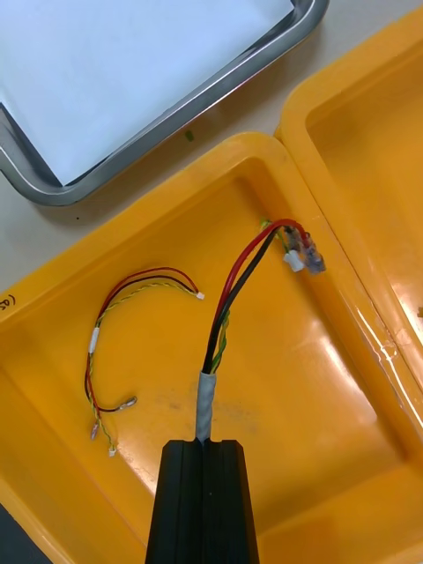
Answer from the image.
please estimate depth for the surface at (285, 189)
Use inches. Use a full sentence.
The surface at (285, 189) has a depth from the camera of 8.2 inches.

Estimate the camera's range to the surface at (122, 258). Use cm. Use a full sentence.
In camera coordinates, the surface at (122, 258) has a depth of 28.4 centimetres.

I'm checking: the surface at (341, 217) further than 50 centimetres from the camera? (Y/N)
N

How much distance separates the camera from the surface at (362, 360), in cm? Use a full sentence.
Seen from the camera, the surface at (362, 360) lies at a depth of 26.9 centimetres.

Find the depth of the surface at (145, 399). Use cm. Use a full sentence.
The camera is separated from the surface at (145, 399) by 30.8 centimetres.

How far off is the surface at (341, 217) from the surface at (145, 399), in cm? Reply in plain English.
Straight-line distance, the surface at (145, 399) to the surface at (341, 217): 22.0 centimetres.

